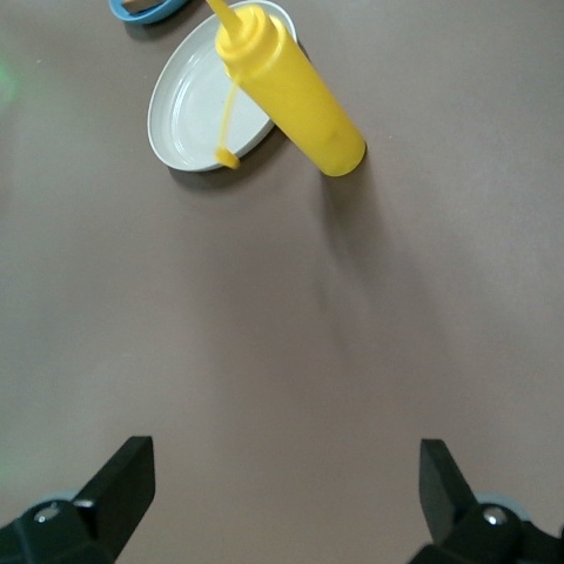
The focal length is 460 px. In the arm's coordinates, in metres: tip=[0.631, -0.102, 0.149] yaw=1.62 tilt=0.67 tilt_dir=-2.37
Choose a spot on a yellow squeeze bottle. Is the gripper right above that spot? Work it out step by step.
Yellow squeeze bottle: at (264, 61)
Spot straight below the gripper: (415, 450)
Offset right in the image ≈ -0.029 m
Offset up in the image ≈ 0.215 m
Image right, in the arm's axes = (cos(yaw), sin(yaw)) = (cos(1.62), sin(1.62)) = (-0.049, 0.999)
Image up, in the arm's axes = (-sin(yaw), cos(yaw)) = (-0.999, -0.049)
Move = offset right × image right + offset up × image up = -0.029 × (-0.049, 0.999) + 0.215 × (-0.999, -0.049) = (-0.213, -0.040) m
Target = tip + move = (0.631, -0.102) + (-0.213, -0.040) = (0.418, -0.142) m
Distance to move = √((-0.213)² + (-0.040)²) = 0.217 m
Lined up (within 0.02 m)? 0.217 ≥ 0.02, so no
